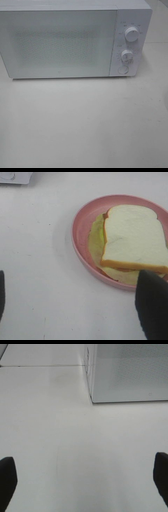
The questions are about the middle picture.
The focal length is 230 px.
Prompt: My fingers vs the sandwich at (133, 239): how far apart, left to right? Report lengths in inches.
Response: 4 in to the right, more or less.

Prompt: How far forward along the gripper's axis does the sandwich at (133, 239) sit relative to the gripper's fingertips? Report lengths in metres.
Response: The sandwich at (133, 239): 0.24 m.

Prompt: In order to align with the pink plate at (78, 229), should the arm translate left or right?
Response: The pink plate at (78, 229)? right.

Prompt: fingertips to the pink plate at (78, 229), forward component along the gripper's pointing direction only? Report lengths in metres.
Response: About 0.31 m along the axis.

